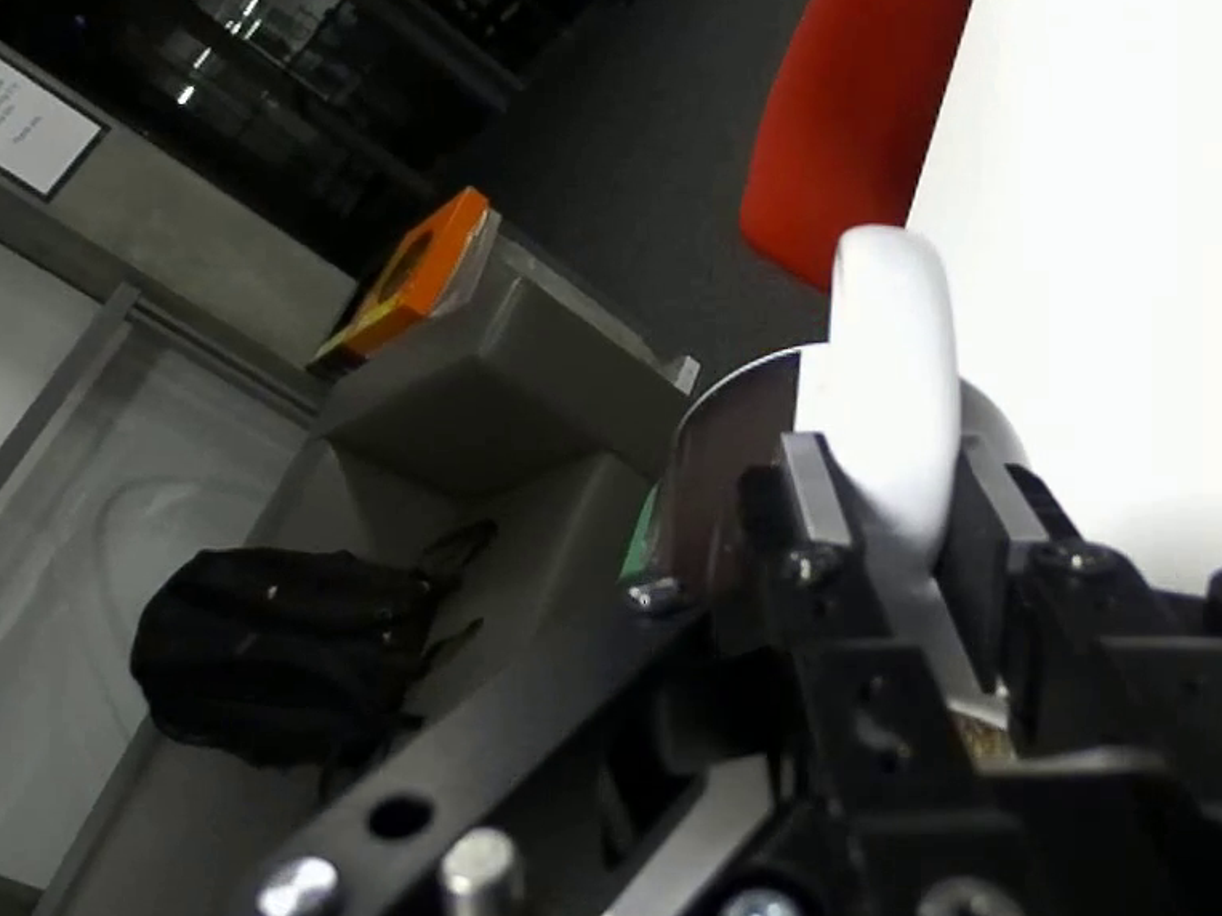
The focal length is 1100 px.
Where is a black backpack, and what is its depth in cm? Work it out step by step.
Position in the image: (281, 655)
Endpoints: (134, 675), (464, 640)
Apparent size = √((464 − 134)² + (675 − 640)²) = 332 px
Physical size ≈ 52.5 cm
Depth = focal length × physical size ÷ apparent size = 1100 × 52.5 ÷ 332 = 173.9 cm
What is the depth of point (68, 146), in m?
2.30
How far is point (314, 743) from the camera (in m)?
1.70
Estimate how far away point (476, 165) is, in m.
5.96
